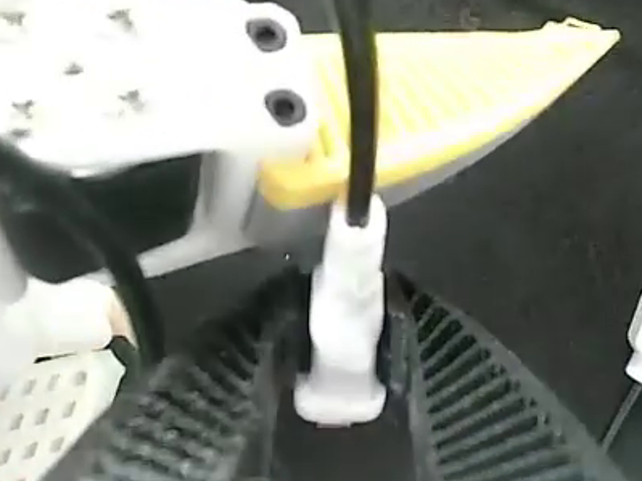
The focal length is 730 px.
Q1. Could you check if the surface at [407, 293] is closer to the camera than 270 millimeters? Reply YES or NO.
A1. YES.

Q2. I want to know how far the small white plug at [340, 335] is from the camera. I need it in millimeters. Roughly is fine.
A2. 116 millimeters.

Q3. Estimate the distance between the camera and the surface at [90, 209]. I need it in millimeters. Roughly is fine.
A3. 85 millimeters.

